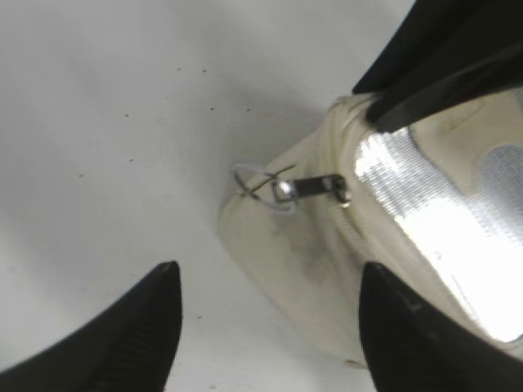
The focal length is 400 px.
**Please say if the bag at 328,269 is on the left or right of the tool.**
right

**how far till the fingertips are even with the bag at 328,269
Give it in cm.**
6.7 centimetres

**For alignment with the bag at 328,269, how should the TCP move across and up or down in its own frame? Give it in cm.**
right by 2.9 centimetres, down by 3.3 centimetres

